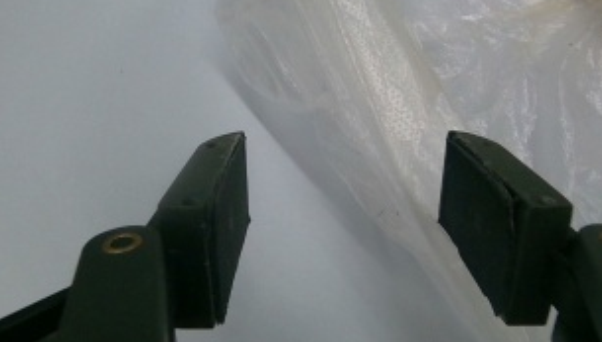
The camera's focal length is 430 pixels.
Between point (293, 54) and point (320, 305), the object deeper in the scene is point (293, 54).
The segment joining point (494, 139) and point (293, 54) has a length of 97 mm.
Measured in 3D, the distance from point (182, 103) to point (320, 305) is 113 mm.
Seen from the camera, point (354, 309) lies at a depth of 158 mm.
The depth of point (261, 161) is 188 mm.
